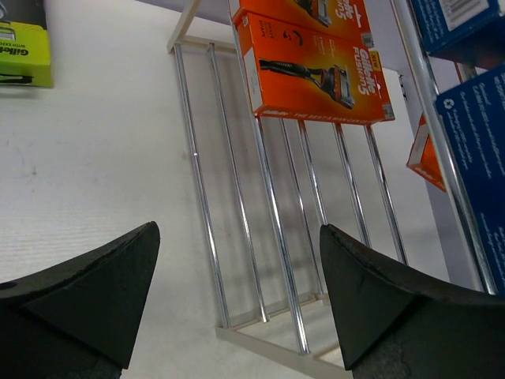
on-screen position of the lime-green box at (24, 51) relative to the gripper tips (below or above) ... above
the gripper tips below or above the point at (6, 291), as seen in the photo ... above
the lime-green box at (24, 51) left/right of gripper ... left
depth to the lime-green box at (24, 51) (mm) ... 339
